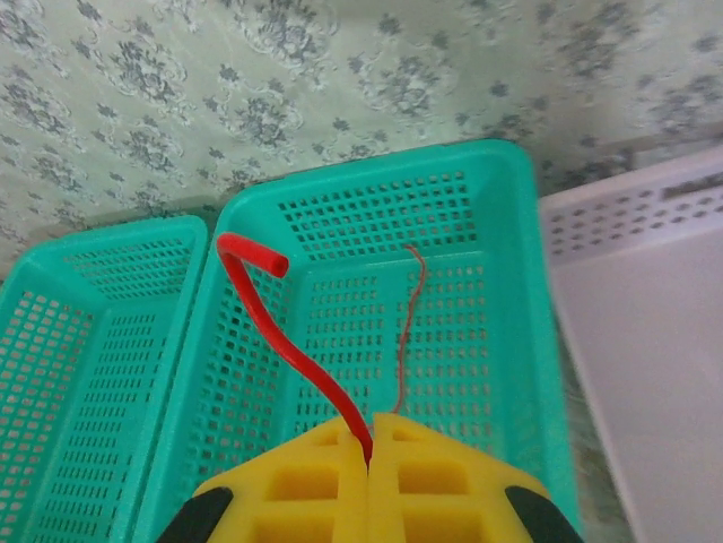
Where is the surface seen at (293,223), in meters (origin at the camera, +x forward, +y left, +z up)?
(0.409, 0.065, 0.045)

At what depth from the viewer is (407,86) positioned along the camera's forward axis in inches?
11.78

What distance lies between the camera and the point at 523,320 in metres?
0.274

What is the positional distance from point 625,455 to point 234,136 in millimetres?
368

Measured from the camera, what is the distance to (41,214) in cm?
48.6

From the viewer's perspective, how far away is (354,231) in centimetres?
41.0

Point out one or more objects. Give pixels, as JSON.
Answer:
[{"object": "thin strand", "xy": [406, 328]}]

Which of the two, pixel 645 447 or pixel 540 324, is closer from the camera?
pixel 540 324

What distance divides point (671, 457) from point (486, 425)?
0.117 m

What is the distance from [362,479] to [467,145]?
30.3cm

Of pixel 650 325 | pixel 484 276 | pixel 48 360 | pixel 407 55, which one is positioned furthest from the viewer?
pixel 48 360

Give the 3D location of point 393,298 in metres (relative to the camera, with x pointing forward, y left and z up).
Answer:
(0.409, -0.028, -0.024)

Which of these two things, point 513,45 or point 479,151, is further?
point 479,151

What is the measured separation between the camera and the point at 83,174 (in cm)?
41.7

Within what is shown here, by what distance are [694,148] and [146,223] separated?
46.9cm

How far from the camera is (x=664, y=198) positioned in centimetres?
31.0

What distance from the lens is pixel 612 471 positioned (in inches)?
8.94

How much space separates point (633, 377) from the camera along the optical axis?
31.1 centimetres
